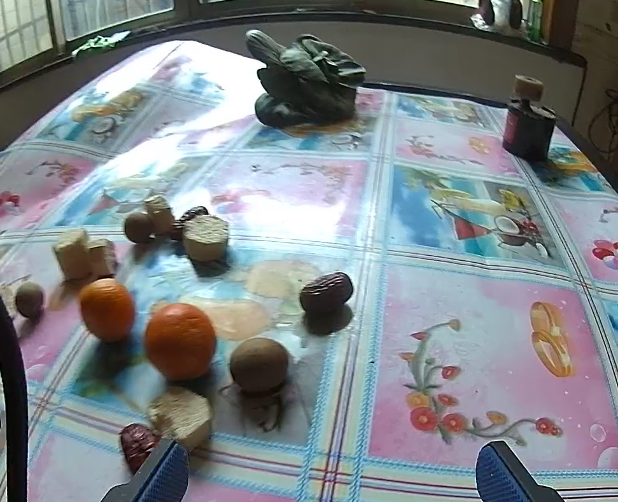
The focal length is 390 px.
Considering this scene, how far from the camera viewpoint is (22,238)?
301mm

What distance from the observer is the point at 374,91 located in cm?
59.3

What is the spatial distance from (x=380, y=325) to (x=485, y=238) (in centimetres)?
11.8

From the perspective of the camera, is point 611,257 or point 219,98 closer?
point 611,257

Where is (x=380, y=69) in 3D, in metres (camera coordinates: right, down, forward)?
(0.224, -0.620, 1.203)

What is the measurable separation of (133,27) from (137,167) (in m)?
1.37

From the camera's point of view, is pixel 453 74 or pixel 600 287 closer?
pixel 600 287

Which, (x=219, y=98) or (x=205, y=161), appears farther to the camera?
(x=219, y=98)

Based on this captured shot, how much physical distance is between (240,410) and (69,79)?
5.604ft

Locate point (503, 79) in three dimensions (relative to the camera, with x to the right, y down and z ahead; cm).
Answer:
(63.1, -61.9, 113.3)

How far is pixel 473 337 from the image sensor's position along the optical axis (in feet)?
0.62

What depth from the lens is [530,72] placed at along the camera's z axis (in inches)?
43.01

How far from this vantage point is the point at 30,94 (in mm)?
1340

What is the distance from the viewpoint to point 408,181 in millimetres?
326

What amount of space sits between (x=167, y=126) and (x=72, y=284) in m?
0.29

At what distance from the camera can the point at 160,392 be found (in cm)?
16.8

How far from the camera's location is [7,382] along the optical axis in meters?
0.06

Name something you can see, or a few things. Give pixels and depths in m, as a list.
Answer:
- date (137, 441): 0.132 m
